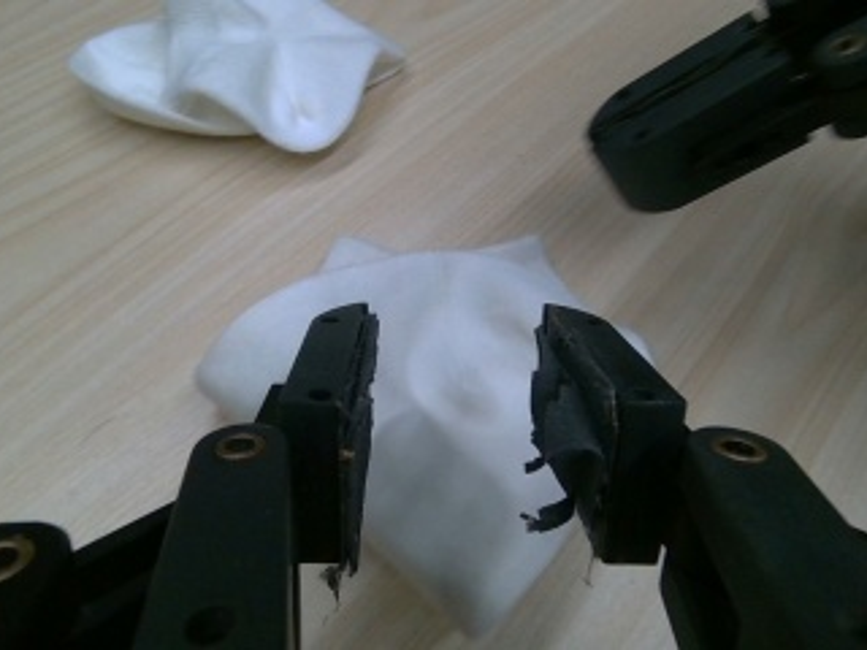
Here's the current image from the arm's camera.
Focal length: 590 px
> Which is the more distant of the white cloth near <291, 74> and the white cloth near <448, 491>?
The white cloth near <291, 74>.
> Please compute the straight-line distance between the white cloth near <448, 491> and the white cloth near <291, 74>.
15.3 centimetres.
